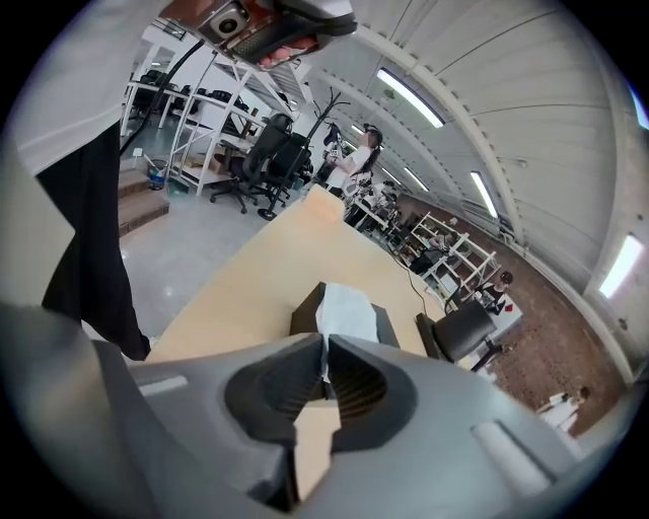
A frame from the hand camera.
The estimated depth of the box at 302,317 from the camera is 162 millimetres.
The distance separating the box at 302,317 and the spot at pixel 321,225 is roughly 432 millimetres.
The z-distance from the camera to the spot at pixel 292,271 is 270 millimetres.
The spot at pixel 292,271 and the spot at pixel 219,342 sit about 166 millimetres from each other.
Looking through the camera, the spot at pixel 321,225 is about 552 millimetres away.
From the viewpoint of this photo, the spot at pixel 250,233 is 1485 millimetres away.
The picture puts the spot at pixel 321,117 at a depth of 1291 millimetres.
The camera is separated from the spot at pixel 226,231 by 1291 millimetres.
